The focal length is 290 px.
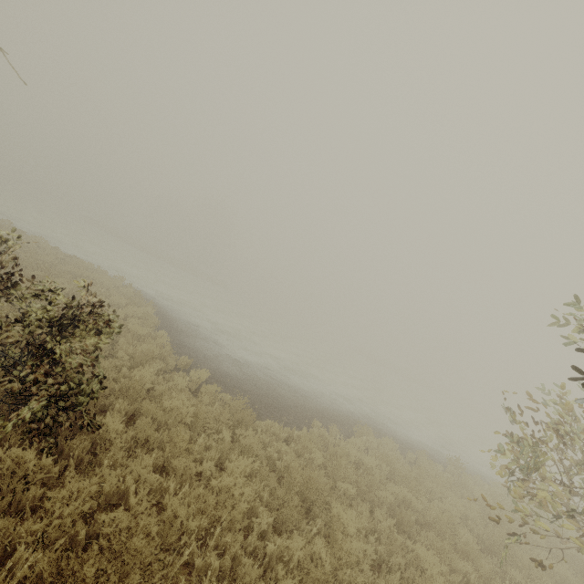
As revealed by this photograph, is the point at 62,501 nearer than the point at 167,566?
Yes

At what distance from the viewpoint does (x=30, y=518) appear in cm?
326

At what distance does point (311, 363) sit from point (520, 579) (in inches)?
707

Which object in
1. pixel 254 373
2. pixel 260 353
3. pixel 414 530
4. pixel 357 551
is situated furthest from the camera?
pixel 260 353

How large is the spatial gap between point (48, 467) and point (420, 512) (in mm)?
8262

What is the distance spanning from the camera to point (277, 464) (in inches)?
258

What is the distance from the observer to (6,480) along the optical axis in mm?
3541

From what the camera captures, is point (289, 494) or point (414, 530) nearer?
point (289, 494)

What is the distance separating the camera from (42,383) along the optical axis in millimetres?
3988

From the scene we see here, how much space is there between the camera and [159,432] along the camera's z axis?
5.95 m

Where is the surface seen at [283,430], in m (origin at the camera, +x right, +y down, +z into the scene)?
(-0.25, 4.04, 8.52)

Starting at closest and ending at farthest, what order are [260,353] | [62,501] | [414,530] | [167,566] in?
[62,501] < [167,566] < [414,530] < [260,353]

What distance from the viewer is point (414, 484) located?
785 cm

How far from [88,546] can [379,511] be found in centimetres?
547

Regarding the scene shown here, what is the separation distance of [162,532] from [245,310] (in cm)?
3489

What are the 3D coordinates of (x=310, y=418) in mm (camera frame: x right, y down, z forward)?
(716, 4839, 11180)

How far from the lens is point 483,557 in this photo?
22.2 ft
